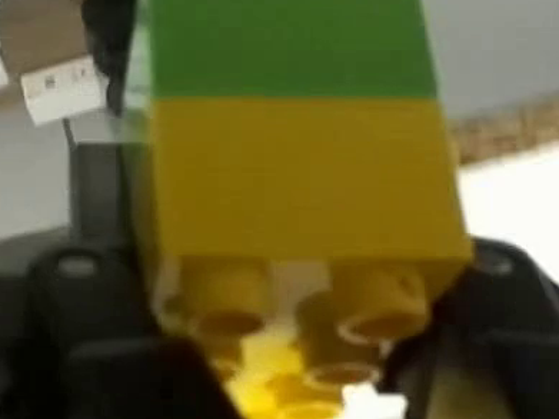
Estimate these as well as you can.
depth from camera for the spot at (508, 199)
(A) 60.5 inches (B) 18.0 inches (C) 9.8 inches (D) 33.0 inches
C
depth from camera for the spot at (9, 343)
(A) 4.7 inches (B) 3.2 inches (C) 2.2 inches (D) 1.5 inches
A
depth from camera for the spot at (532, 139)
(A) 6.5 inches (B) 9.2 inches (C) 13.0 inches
B
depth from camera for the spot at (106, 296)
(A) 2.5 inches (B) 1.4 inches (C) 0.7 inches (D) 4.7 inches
D
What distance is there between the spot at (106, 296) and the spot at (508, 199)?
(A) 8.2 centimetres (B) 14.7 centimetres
B
